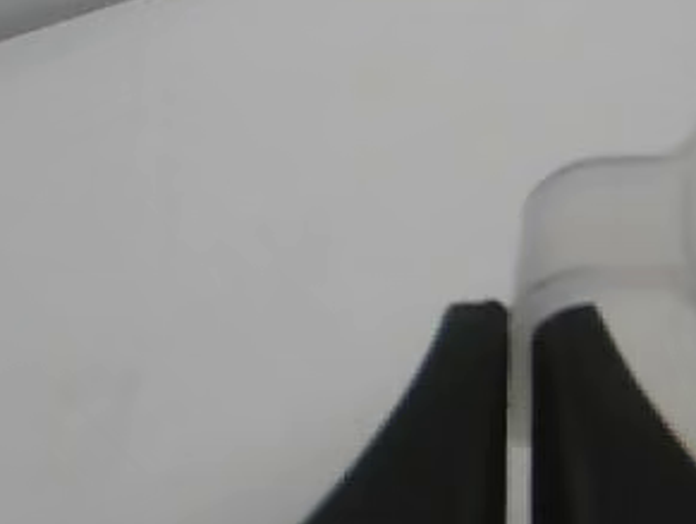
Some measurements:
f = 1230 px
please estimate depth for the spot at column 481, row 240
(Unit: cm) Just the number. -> 24.5
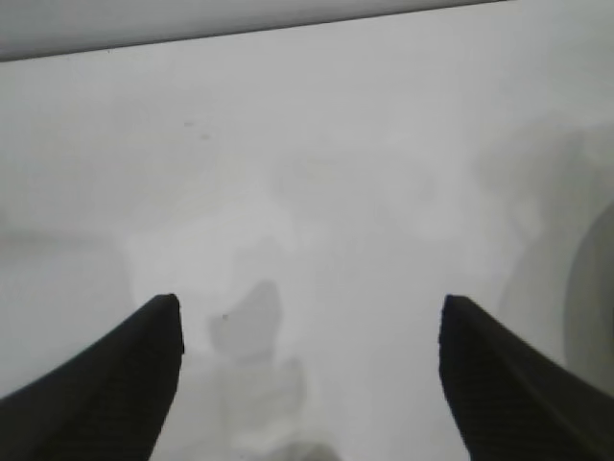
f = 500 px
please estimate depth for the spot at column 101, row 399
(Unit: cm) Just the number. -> 8.0
